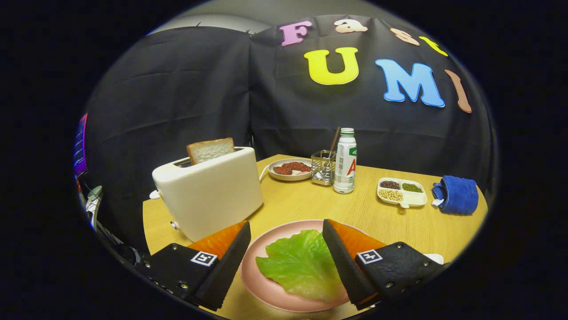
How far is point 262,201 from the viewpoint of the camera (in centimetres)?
35.1

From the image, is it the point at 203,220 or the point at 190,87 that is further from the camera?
the point at 190,87

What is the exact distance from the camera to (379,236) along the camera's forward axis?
21.8 cm

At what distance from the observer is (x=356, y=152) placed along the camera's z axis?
0.39 m

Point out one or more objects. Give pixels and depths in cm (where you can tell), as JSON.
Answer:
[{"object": "blue cloth", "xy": [457, 194]}, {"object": "pink plate", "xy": [266, 293]}, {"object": "tabletop", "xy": [310, 204], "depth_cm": 38.1}, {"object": "green lettuce leaf", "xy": [301, 264], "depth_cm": 15.7}, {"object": "bottle", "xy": [345, 161], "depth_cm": 38.8}, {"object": "white toaster", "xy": [213, 193], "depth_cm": 22.4}]

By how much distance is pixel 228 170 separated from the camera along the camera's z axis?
0.821 ft

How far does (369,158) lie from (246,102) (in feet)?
2.91

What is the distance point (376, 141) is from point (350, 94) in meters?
0.30

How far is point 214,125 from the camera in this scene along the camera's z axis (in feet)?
2.53

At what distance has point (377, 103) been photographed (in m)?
0.55

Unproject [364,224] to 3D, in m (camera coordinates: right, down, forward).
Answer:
(0.167, 0.148, 0.267)

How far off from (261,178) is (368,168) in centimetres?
47.1

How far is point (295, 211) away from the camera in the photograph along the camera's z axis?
35.2 cm

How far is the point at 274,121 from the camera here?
34.66 inches

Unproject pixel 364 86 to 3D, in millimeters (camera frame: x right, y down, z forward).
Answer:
(381, -453, 551)

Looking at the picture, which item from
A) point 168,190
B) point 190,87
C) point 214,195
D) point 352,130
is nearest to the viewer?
point 168,190

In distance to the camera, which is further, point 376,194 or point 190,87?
point 190,87

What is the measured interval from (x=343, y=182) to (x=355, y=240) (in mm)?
337
